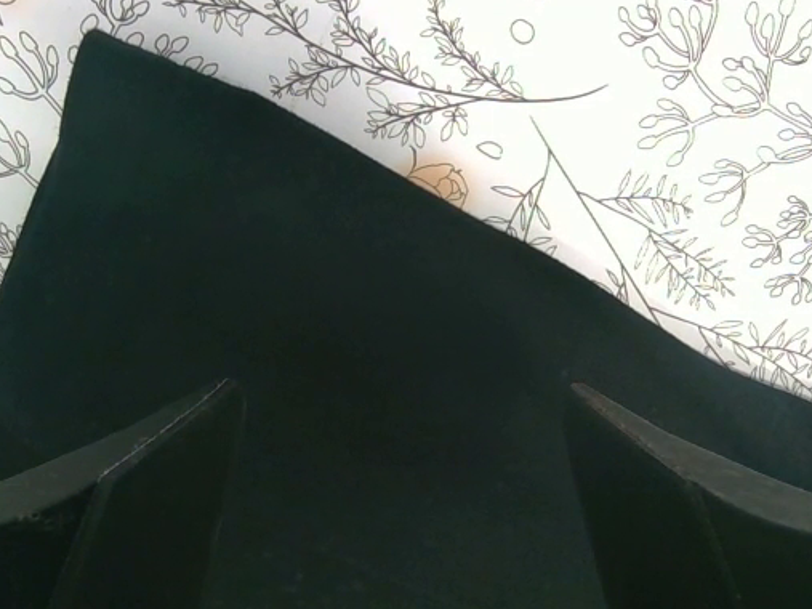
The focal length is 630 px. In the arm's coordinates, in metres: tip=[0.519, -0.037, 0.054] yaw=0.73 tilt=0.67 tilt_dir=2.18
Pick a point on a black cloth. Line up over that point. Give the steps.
Black cloth: pixel (209, 241)
Going straight down, the gripper lands at: (390, 365)
Offset right in the picture ≈ -0.047 m
Offset up in the picture ≈ 0.036 m
Picture right, in the arm's axes = (cos(yaw), sin(yaw)) = (cos(0.73), sin(0.73)) = (0.745, 0.667)
Picture up, in the arm's axes = (-sin(yaw), cos(yaw)) = (-0.667, 0.745)
Move = offset right · picture right + offset up · picture up = -0.047 · (0.745, 0.667) + 0.036 · (-0.667, 0.745) = (-0.059, -0.005) m
New position = tip + move = (0.519, -0.037) + (-0.059, -0.005) = (0.460, -0.042) m
Length of the move = √((-0.059)² + (-0.005)²) = 0.059 m
Lined up before the move (within 0.02 m)? 0.059 ≥ 0.02, so no
